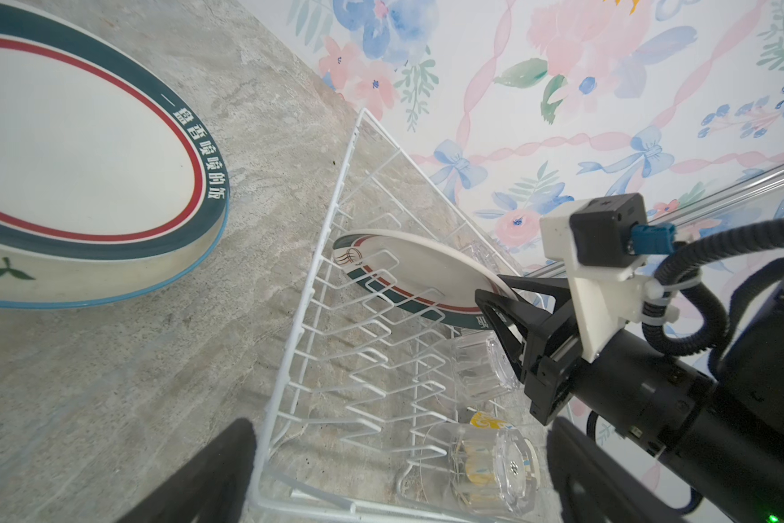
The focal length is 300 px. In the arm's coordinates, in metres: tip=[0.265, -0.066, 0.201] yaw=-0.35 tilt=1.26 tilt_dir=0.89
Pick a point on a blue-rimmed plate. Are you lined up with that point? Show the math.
Blue-rimmed plate: at (105, 181)
Going straight down, the gripper lands at: (190, 474)
Error right in the image ≈ -0.122 m
Error up in the image ≈ 0.156 m
Image right, in the arm's axes = (cos(yaw), sin(yaw)) = (cos(-0.35), sin(-0.35)) = (0.939, -0.343)
Image up, in the arm's axes = (-sin(yaw), cos(yaw)) = (0.343, 0.939)
Move = error right * image right + error up * image up = -0.122 * (0.939, -0.343) + 0.156 * (0.343, 0.939) = (-0.061, 0.188) m
Goal = tip + move = (0.265, -0.066) + (-0.061, 0.188) = (0.204, 0.122) m
Distance to move = sqrt((-0.061)^2 + 0.188^2) = 0.198 m
Lined up (within 0.02 m)? 0.198 >= 0.02, so no
